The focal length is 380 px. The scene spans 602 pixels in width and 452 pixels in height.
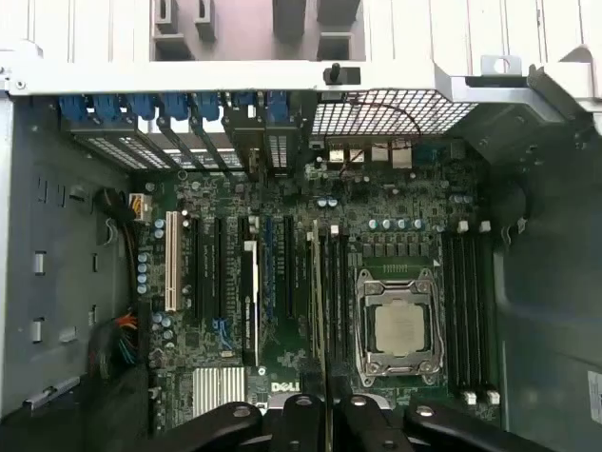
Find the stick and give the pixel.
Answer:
(319, 311)

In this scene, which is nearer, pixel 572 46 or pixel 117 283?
pixel 117 283

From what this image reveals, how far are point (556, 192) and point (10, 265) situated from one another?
1.126ft

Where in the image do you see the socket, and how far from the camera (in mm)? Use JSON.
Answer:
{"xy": [398, 327], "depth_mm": 329}

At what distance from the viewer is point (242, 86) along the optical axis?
0.20m

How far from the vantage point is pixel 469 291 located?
1.113 feet

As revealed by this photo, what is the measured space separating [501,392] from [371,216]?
195mm

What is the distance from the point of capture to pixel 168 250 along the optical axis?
0.32 metres

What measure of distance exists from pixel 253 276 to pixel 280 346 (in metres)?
0.10

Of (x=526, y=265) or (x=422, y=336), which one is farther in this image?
(x=422, y=336)

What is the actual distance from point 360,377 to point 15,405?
247 millimetres

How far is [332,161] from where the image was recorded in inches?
13.14

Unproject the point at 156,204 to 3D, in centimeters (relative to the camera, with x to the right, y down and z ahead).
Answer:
(-13.1, -2.0, 34.1)

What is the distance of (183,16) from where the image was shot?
37.0cm

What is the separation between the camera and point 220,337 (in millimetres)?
316

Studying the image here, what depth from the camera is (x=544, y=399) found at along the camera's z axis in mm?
279

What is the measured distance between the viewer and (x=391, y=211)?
0.35m

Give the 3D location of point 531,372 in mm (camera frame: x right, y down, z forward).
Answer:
(183, 117, 295)

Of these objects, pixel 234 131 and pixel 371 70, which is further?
pixel 234 131
